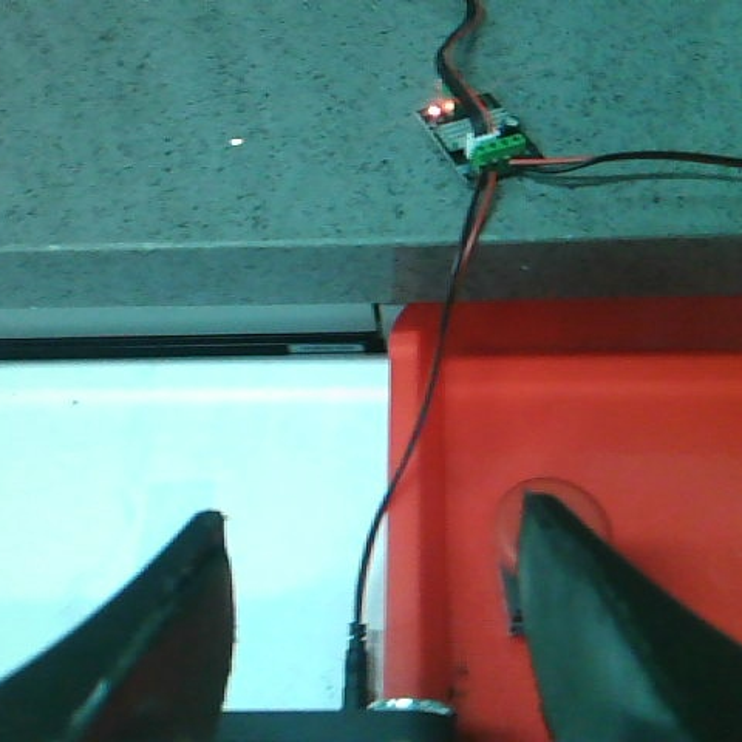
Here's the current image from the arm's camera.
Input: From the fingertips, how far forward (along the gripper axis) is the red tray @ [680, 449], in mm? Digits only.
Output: 204
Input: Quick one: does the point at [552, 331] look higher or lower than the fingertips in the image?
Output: higher
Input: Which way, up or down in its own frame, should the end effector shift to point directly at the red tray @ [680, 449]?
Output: down
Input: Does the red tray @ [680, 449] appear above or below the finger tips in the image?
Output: above
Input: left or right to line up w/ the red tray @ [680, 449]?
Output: right
